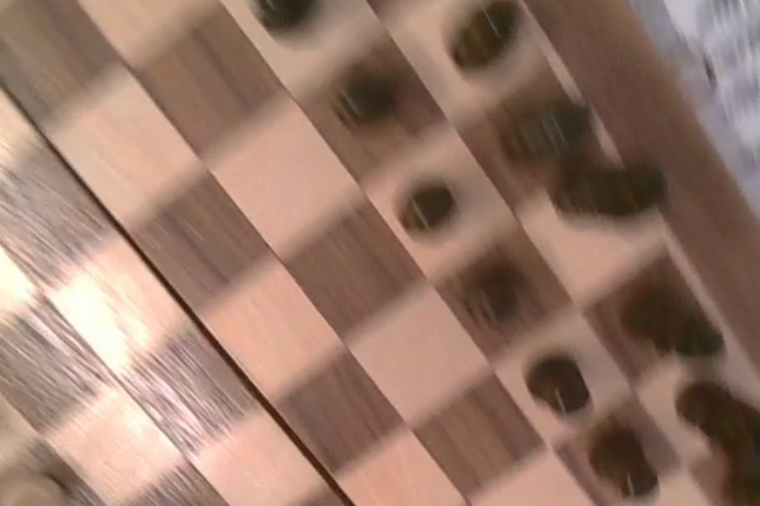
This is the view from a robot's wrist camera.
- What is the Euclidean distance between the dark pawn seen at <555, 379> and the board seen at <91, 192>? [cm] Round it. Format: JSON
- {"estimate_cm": 14}
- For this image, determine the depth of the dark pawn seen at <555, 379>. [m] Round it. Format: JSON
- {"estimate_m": 0.20}
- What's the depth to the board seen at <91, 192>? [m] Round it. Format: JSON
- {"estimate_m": 0.19}
